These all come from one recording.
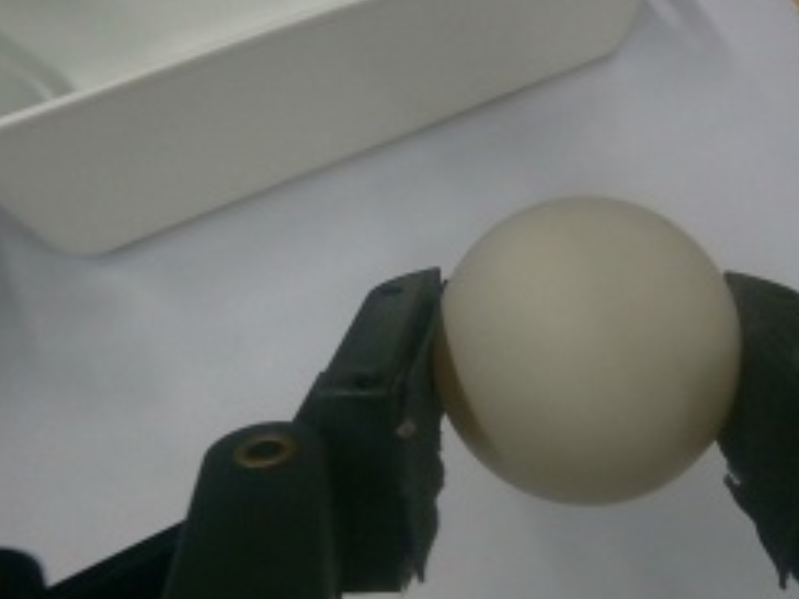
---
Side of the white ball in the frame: right.
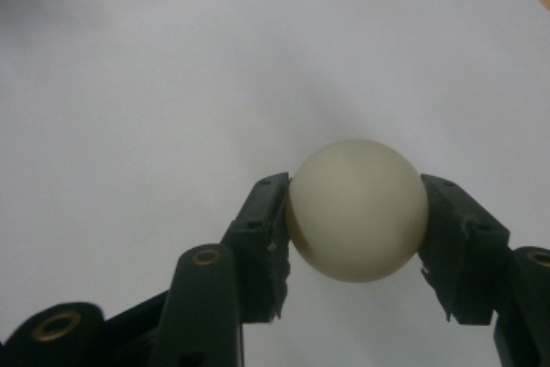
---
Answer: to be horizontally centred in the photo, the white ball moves left.
